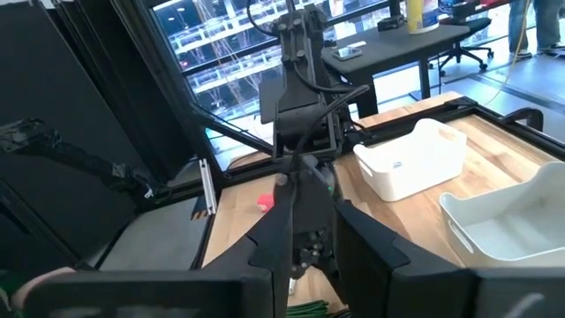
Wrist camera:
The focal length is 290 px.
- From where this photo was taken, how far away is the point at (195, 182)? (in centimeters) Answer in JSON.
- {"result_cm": 86}
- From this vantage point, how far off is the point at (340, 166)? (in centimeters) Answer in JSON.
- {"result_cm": 74}
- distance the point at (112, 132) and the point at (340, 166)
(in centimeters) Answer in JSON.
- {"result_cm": 223}
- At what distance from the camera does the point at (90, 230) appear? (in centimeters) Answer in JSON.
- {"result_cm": 220}
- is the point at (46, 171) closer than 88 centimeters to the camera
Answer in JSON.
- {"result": false}
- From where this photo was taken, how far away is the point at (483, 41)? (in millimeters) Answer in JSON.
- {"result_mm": 3430}
